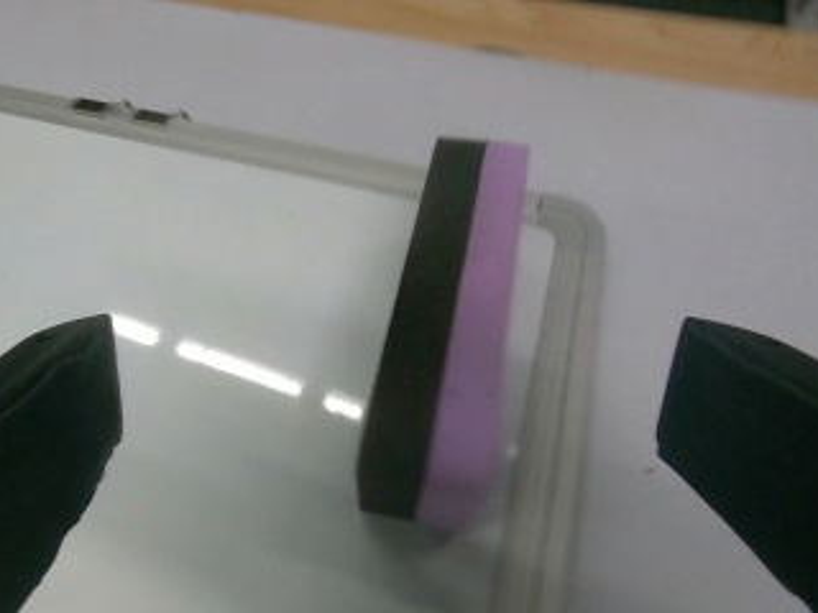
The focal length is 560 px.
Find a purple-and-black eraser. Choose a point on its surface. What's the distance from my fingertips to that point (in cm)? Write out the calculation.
Where the fingertips would meet: at (375, 338), depth: about 11.2 cm
Purple-and-black eraser: at (433, 432), depth: about 12.7 cm
Ahead = object depth - fingertip depth = 12.7 - 11.2 = 1.5 cm
Right of the fingertips: about 1.4 cm
Down from the fingertips: about 2.2 cm
Straight-line distance = sqrt(ahead^2 + right^2 + down^2) = sqrt(1.5^2 + 1.4^2 + 2.2^2) = 3.0 cm
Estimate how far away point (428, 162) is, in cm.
24.8
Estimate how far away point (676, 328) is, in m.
0.195
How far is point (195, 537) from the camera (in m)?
0.161
